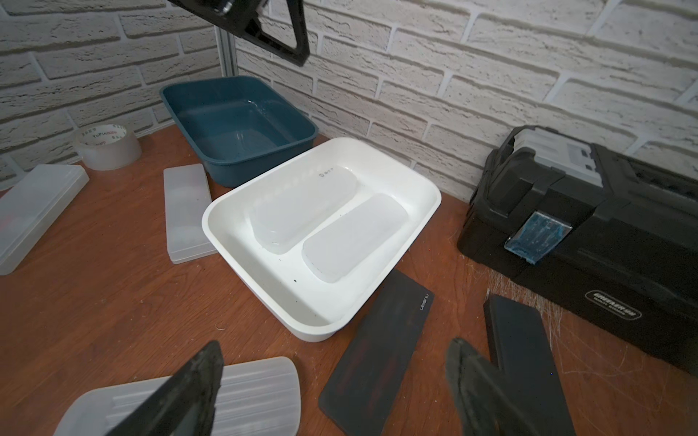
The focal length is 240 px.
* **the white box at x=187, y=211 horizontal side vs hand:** left
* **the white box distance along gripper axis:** 29.4 centimetres
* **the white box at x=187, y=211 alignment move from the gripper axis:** left by 24.7 centimetres; down by 8.7 centimetres
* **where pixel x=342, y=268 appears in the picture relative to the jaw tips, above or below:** above
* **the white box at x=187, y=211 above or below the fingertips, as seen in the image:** above
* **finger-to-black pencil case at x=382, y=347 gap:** 23.5 centimetres
